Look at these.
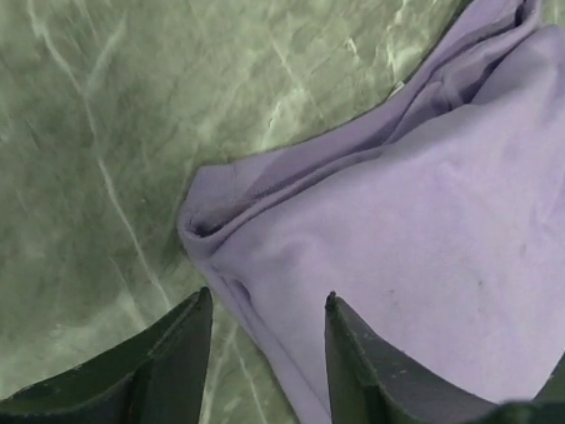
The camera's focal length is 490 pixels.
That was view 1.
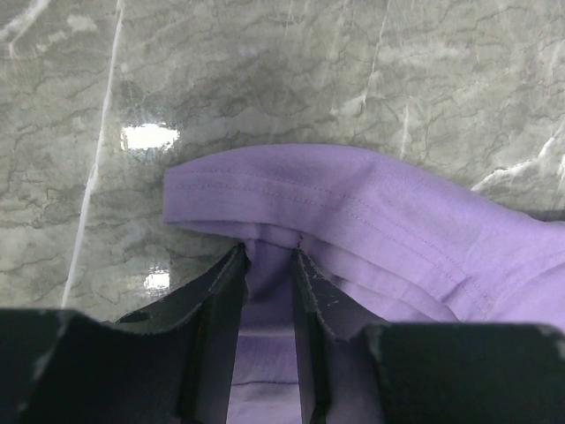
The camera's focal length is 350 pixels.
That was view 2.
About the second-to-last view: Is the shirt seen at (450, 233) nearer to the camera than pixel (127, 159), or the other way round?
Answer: Pixel (127, 159) is nearer.
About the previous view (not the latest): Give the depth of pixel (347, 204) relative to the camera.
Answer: It's about 197 mm away.
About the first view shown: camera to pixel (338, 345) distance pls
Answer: Around 112 mm.
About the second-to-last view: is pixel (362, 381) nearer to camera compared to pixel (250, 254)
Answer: yep
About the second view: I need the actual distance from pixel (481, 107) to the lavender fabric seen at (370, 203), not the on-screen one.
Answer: 73 mm or so.
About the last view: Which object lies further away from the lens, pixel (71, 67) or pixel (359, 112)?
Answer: I think pixel (359, 112).
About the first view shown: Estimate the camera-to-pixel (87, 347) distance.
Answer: It's about 179 mm away.
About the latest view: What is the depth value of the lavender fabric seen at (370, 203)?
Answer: I'd say 146 mm.
